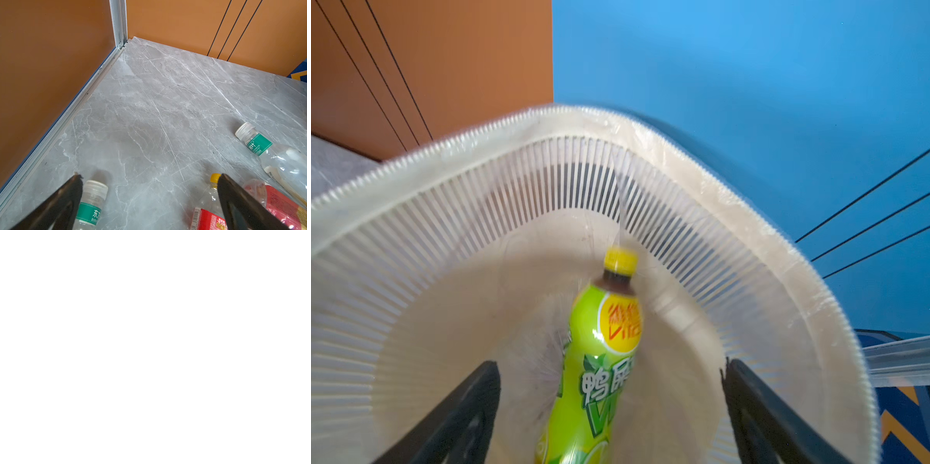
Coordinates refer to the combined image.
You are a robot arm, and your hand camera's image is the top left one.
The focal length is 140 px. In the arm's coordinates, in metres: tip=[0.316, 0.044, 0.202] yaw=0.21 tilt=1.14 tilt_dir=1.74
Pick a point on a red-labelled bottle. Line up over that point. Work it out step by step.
Red-labelled bottle: pixel (209, 213)
Going straight down, the gripper lands at: (140, 208)
Offset right in the image ~ 0.094 m
Offset up in the image ~ -0.010 m
Image right, in the arm's axes = (cos(yaw), sin(yaw)) = (cos(0.21), sin(0.21)) = (0.978, 0.208)
Image up, in the arm's axes = (-sin(yaw), cos(yaw)) = (-0.208, 0.978)
Move = offset right * image right + offset up * image up = 0.094 * (0.978, 0.208) + (-0.010) * (-0.208, 0.978) = (0.094, 0.010) m
Goal = tip + move = (0.316, 0.044) + (0.094, 0.010) = (0.410, 0.054) m
Distance to move = sqrt(0.094**2 + 0.010**2) = 0.095 m
Already lined up (within 0.02 m)? 0.095 >= 0.02, so no
